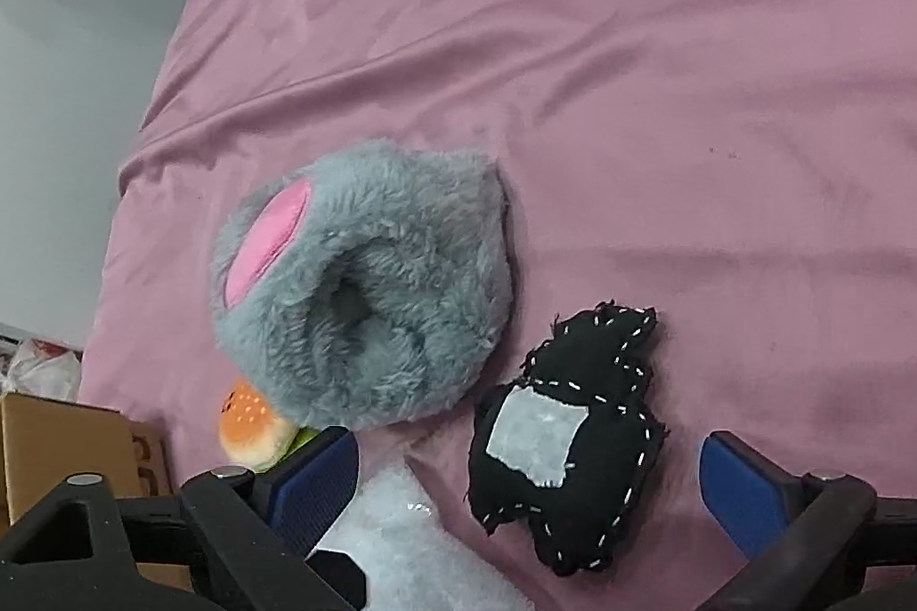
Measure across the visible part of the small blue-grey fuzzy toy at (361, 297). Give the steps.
Physical size ~ 7.4 cm
Edges: (350, 148), (372, 426)
Apparent size = sqrt((372 - 350)**2 + (426 - 148)**2) = 279 px
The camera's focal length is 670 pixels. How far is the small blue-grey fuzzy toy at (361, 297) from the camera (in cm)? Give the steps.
Depth = focal length * physical size / apparent size = 670 * 7.4 / 279 = 17.8 cm
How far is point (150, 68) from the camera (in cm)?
122.9
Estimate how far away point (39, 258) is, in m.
1.02
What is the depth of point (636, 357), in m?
0.15
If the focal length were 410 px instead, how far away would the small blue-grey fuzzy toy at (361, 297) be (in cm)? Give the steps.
Depth = focal length * physical size / apparent size = 410 * 7.4 / 279 = 10.9 cm
